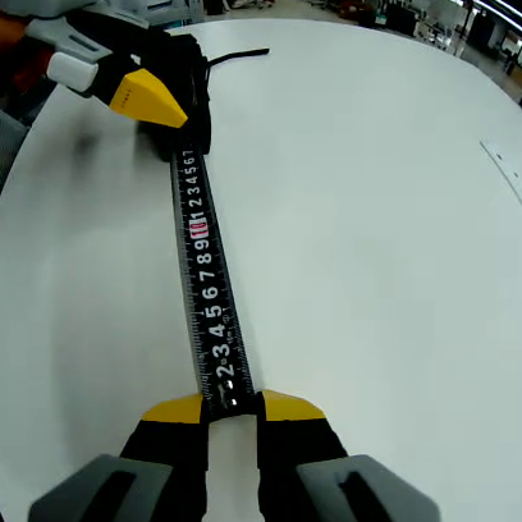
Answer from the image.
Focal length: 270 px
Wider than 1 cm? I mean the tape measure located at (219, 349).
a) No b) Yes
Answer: b
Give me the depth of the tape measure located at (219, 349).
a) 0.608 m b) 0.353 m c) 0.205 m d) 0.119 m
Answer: d
